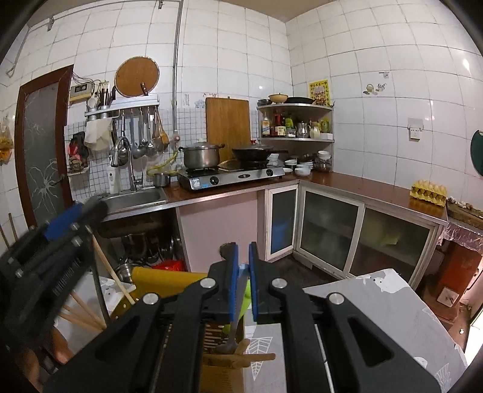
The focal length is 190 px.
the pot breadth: 238mm.
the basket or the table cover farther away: The table cover.
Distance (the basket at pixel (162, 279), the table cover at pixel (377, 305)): 389mm.
